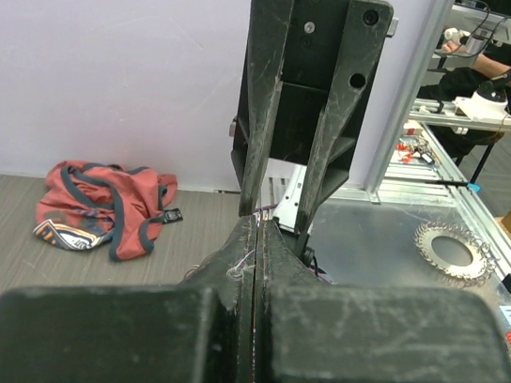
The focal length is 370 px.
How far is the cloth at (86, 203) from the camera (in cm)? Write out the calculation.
Physical size: about 23.5 cm
Edges: (45, 194), (164, 222)
Size in the image = sqrt((164 - 45)^2 + (222 - 194)^2) = 122 px
Depth = focal length * physical size / size in the image = 370 * 23.5 / 122 = 71.3 cm
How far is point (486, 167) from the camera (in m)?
2.68
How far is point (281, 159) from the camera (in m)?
0.24
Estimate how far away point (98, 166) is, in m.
0.75
